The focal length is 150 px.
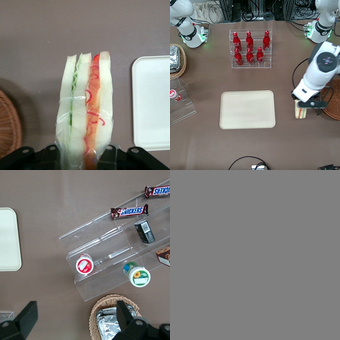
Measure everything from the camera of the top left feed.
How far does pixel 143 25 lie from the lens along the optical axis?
0.399m

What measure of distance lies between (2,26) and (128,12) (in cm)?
34.5

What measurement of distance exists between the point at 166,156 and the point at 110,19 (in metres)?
0.424

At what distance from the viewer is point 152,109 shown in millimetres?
407

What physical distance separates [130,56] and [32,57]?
273 mm

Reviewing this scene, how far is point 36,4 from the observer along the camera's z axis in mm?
418

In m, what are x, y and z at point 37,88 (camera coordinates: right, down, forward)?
(-0.132, 0.011, 0.432)

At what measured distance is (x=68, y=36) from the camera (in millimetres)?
417

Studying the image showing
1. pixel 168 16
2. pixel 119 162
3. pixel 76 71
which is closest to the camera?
pixel 119 162

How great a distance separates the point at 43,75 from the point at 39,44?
8.6 cm

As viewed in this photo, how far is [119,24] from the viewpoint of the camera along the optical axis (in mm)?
404

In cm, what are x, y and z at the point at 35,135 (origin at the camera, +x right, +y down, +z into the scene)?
(-14.2, 14.7, 44.0)

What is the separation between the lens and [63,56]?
421mm

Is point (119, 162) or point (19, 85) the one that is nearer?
point (119, 162)

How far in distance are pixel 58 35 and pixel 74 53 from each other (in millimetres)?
65

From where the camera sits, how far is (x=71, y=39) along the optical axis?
41.7cm

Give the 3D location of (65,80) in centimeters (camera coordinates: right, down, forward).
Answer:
(-2.1, -0.5, 16.5)

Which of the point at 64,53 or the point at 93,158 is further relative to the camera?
the point at 64,53

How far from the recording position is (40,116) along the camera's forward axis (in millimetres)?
436

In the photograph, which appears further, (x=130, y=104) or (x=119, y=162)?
(x=130, y=104)

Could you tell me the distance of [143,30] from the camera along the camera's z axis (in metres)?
0.399

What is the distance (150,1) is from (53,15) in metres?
0.266

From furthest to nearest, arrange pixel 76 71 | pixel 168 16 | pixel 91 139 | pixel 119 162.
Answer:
pixel 168 16
pixel 76 71
pixel 91 139
pixel 119 162
